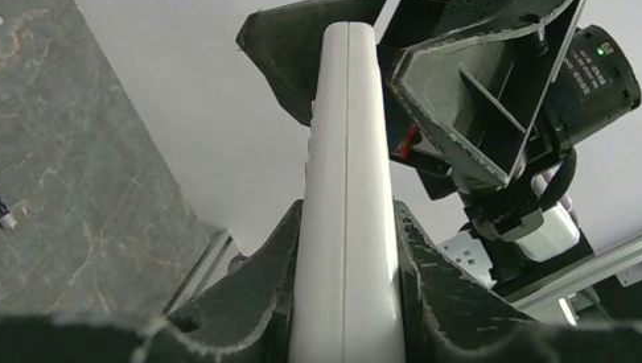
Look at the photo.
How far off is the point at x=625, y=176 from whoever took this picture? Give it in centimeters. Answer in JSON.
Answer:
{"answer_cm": 80.2}
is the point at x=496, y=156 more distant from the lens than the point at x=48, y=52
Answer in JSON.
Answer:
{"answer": false}
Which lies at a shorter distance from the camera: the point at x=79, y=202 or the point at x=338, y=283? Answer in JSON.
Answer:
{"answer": "point at x=338, y=283"}
